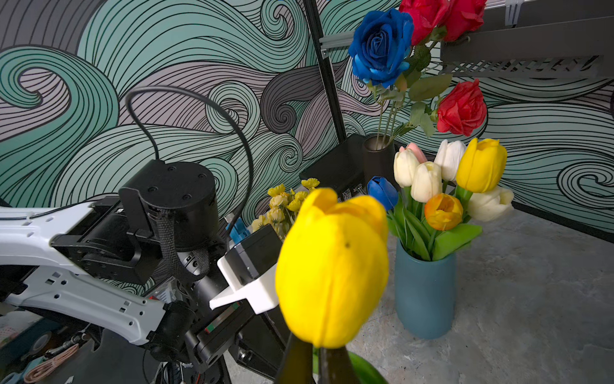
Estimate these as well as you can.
> How far apart are the point at (448,177) and the blue vase at (425,293) in real space, point to point? Answer in cm.
16.6
> At what distance from the camera does the blue vase at (425,293) appear? Answer in cm.
31.2
> Tell me if the point at (508,19) is nearer to the camera than 70 centimetres. (yes/no)
yes
